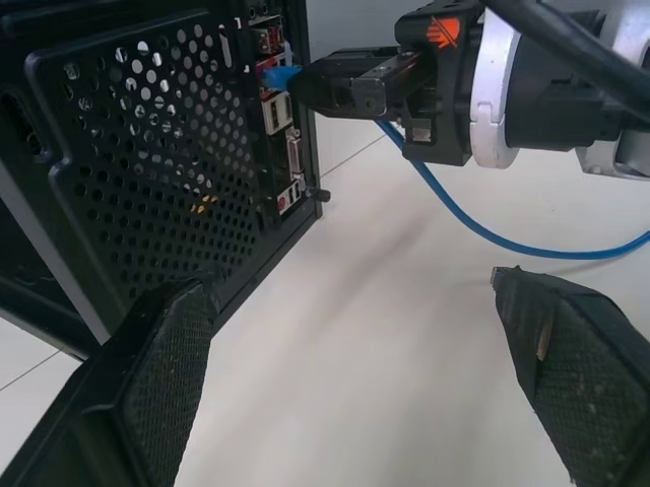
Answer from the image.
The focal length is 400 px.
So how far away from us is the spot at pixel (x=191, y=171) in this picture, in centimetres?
Roughly 19.5 cm from the viewpoint.
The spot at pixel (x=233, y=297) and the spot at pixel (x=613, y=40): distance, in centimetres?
Around 21.6 cm.
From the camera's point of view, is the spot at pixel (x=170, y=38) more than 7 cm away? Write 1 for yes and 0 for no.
1
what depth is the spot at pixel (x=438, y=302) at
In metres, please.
About 0.246 m from the camera.
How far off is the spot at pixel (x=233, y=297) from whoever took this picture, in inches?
About 9.8 in.
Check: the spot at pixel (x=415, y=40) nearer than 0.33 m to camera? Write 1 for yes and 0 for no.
1
